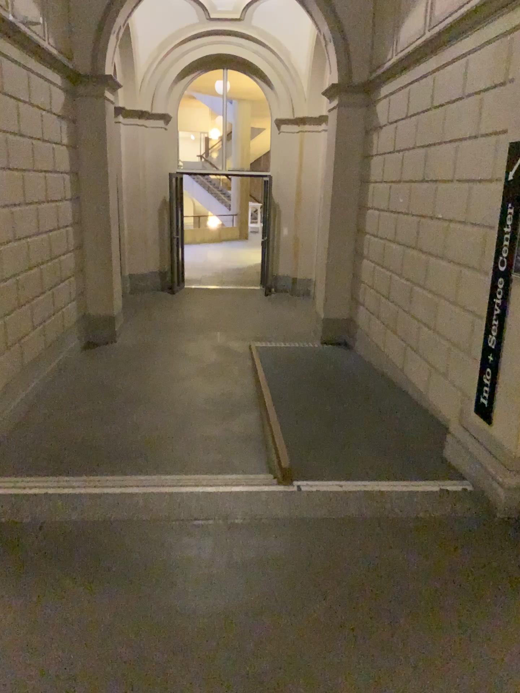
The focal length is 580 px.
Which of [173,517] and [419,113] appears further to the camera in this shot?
[419,113]

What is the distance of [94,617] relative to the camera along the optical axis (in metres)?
2.15

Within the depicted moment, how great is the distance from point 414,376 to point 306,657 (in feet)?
10.2

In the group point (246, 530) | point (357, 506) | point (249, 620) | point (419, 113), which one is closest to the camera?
point (249, 620)

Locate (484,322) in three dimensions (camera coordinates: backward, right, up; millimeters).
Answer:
(-3324, 1300, 96)

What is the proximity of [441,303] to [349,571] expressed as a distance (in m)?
2.39

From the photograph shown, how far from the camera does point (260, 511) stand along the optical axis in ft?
9.41

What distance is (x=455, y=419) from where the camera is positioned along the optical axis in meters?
3.76

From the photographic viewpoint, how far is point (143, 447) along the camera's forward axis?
445 cm

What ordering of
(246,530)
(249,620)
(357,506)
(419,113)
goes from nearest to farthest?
(249,620) → (246,530) → (357,506) → (419,113)

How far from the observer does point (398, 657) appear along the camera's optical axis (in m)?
2.01

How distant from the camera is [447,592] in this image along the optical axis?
2332 millimetres

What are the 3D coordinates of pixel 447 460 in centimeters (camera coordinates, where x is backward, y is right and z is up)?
(-349, 114, -73)

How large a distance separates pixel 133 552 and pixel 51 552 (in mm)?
350

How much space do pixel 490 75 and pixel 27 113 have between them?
3.60 metres

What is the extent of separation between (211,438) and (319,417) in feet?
2.99

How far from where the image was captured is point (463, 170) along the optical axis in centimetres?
394

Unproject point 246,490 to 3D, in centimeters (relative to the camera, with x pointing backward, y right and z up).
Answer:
(-306, -7, -80)

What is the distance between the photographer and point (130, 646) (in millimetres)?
2018

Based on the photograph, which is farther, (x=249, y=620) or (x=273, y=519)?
(x=273, y=519)

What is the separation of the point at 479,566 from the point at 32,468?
2962 millimetres

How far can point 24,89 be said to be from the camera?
15.6 ft
